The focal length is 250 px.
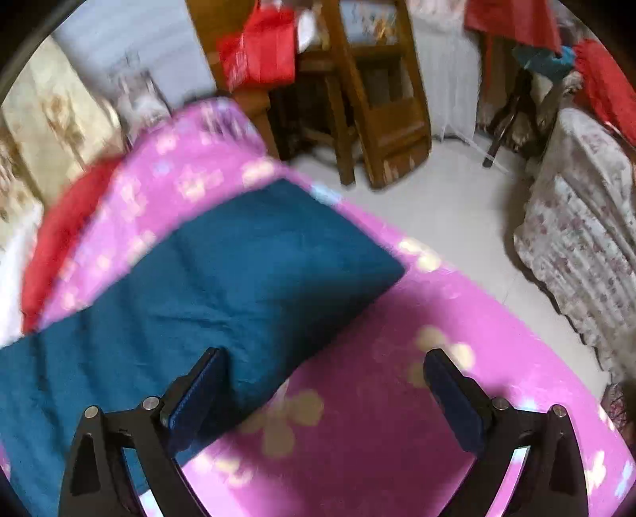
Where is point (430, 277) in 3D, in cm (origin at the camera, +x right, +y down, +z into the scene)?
(6.9, -0.2, 14.2)

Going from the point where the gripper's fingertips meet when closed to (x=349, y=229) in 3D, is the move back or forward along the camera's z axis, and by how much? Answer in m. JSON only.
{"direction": "forward", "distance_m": 0.025}

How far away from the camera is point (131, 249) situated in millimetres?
219

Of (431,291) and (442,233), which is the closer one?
(431,291)

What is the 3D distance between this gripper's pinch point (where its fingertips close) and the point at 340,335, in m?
0.012

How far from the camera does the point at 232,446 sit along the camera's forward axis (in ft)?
0.354

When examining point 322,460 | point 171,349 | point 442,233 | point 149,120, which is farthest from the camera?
point 442,233

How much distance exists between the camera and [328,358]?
0.414ft

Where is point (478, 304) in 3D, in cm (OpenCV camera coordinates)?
(9.8, 1.4, 12.7)

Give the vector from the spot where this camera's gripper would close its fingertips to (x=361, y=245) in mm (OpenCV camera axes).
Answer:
(24, -58, 17)

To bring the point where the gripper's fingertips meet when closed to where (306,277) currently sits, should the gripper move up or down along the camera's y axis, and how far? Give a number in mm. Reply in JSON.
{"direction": "up", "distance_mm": 38}

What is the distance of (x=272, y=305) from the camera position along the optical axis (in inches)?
5.13

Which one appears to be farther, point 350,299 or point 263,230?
point 263,230

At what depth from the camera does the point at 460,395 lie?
7.3 cm

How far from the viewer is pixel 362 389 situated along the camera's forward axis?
0.115 m

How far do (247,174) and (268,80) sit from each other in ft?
1.686

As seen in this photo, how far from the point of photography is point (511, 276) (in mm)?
581

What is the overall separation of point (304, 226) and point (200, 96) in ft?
3.103

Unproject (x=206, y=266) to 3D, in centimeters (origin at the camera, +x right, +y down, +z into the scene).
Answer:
(-7.4, -1.0, 14.8)

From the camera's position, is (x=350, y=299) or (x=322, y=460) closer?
(x=322, y=460)

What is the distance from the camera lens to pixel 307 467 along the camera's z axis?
97 millimetres

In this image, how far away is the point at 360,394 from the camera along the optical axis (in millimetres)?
114

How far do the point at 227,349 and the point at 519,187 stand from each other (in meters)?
1.211

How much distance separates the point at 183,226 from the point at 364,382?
0.175m

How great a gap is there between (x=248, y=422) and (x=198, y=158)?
33.8 cm

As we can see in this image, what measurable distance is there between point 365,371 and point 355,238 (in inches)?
3.11

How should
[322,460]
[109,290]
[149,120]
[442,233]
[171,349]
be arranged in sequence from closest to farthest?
[322,460] → [171,349] → [109,290] → [149,120] → [442,233]
